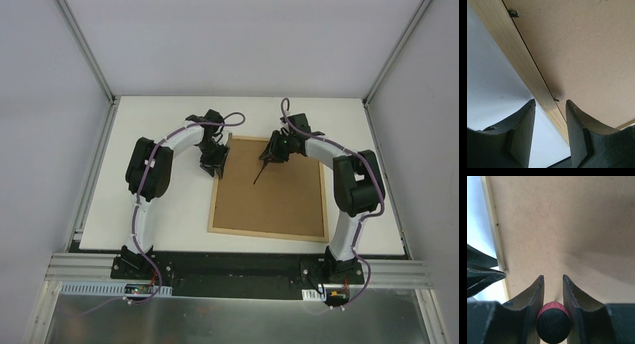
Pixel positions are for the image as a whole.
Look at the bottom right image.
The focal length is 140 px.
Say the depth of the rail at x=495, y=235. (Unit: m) Roughly 0.259 m.
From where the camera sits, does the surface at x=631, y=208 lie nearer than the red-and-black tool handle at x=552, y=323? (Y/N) N.
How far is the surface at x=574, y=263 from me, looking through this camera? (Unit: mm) Roughly 170 mm.
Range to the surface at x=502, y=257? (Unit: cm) Roughly 28.4 cm.
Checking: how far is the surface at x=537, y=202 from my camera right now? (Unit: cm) Roughly 17.1 cm.
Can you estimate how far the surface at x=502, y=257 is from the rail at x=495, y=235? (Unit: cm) Roughly 4.8 cm.
